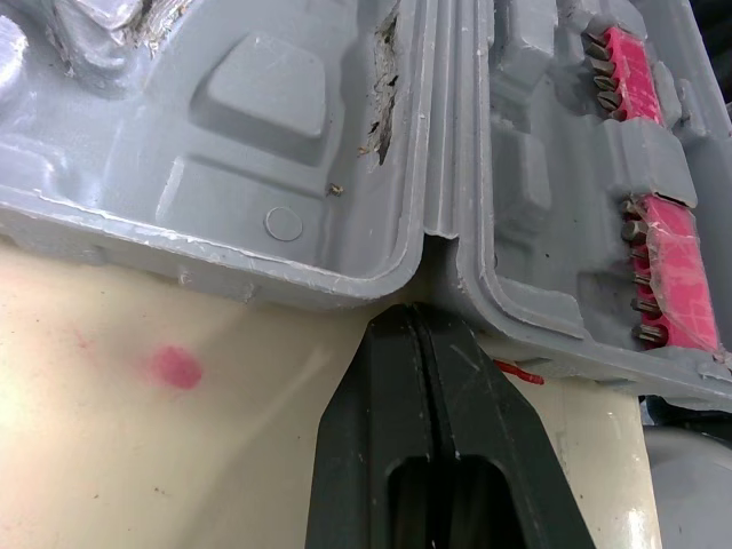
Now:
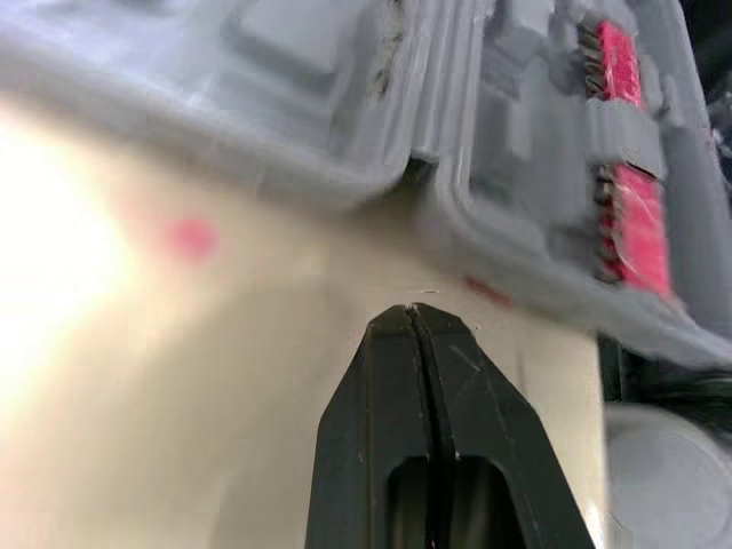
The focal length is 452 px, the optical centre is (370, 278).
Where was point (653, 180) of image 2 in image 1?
[684, 209]
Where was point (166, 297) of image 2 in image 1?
[148, 443]
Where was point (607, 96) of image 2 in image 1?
[624, 115]
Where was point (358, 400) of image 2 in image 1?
on the gripper
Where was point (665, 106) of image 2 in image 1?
[684, 116]
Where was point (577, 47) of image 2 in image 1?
[583, 58]
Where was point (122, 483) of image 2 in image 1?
out of view
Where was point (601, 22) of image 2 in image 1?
[607, 28]
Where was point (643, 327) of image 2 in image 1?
[695, 393]
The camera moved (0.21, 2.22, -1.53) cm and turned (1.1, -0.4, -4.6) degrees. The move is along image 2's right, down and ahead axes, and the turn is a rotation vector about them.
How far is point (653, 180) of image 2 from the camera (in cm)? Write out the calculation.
In image 1: (684, 209)
Lens distortion: small
Without the rotation = (684, 209) rotated by (-1.1, 0.4, 4.6) degrees = (692, 243)
Disparity in y = 243 - 180 = 63 px
Pixels from centre = 243 - 278 = -35 px
Depth = (focal length · move down - pixels from centre · move ahead) / disparity = (452 · 2.22 - (-35) · (-1.53)) / 63 = (1003.44 - 53.55) / 63 = 949.89 / 63 = 15.1 cm
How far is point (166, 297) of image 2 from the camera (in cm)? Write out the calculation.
In image 1: (148, 443)
Lens distortion: small
Without the rotation = (148, 443) rotated by (-1.1, 0.4, 4.6) degrees = (138, 434)
Disparity in y = 434 - 297 = 137 px
Pixels from centre = 434 - 278 = 156 px
Depth = (focal length · move down - pixels from centre · move ahead) / disparity = (452 · 2.22 - 156 · (-1.53)) / 137 = (1003.44 - (-238.68)) / 137 = 1242.12 / 137 = 9.1 cm
